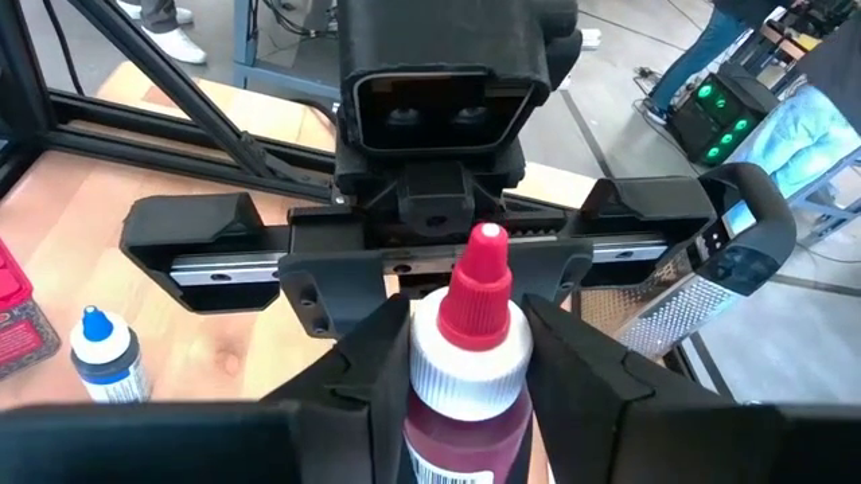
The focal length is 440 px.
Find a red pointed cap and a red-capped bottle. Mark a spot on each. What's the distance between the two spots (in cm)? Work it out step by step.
Red pointed cap: pixel (474, 308), depth ≈ 8.4 cm
Red-capped bottle: pixel (471, 336), depth ≈ 8.7 cm
Gap across the image ≈ 0.6 cm
Depth gap = 8.7 - 8.4 = 0.3 cm
Straight-line distance = sqrt(gap across the image^2 + depth gap^2) = sqrt(0.6^2 + 0.3^2) = 0.7 cm
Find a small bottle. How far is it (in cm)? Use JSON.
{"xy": [105, 347], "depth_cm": 25.9}
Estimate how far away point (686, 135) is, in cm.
323.9
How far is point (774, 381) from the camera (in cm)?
188.8
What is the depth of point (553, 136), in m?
2.73
